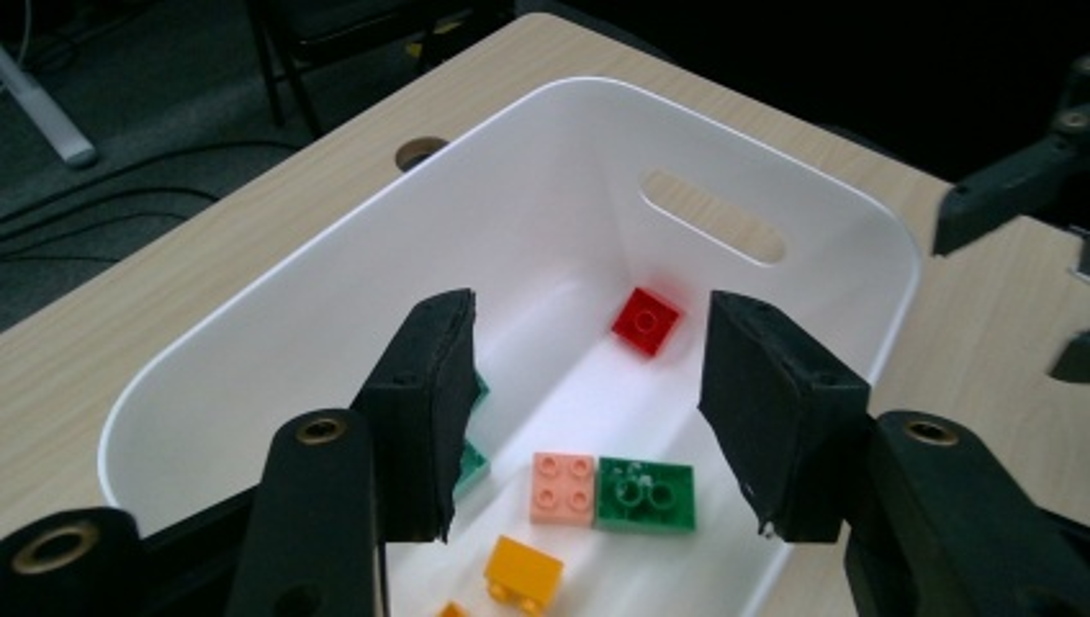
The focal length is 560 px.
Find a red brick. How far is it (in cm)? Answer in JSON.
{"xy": [649, 317], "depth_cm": 33.4}
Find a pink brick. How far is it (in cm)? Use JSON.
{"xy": [561, 487], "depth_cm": 27.7}
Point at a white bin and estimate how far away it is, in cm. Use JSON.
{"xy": [579, 194], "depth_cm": 31.9}
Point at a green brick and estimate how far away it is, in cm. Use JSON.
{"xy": [646, 492], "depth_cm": 27.5}
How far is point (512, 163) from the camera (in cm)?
27.6
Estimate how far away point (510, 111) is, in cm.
25.5
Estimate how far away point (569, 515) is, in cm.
26.9
